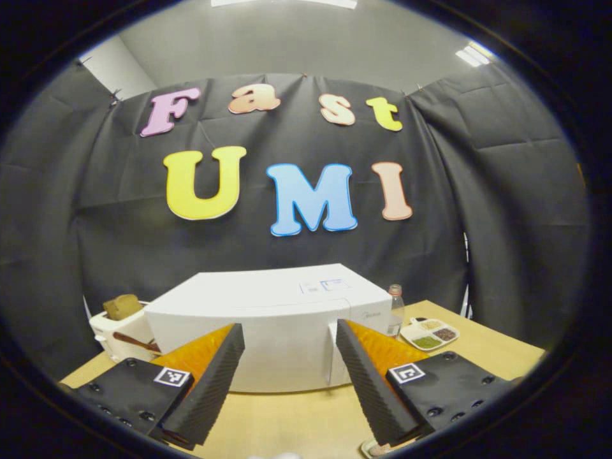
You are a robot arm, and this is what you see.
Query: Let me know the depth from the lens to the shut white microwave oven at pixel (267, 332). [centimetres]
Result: Looks like 29.2 centimeters.
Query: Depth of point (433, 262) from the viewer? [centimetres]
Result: Maybe 87.7 centimeters.
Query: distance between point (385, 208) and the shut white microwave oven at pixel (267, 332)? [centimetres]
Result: Just about 81.2 centimeters.
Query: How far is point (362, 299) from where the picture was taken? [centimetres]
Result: Estimated at 32.0 centimeters.
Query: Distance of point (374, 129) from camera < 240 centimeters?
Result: Yes
